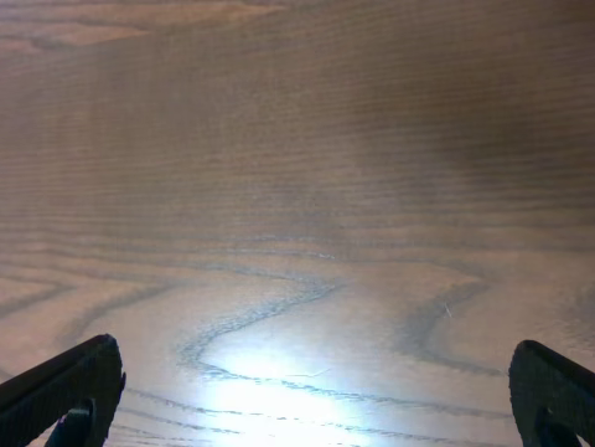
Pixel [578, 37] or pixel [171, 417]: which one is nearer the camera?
pixel [578, 37]

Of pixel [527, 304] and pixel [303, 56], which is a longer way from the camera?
pixel [303, 56]

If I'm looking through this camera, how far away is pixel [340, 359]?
9.2 inches

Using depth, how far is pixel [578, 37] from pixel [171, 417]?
12.9 inches

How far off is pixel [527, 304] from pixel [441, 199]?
2.8 inches

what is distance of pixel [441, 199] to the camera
8.9 inches

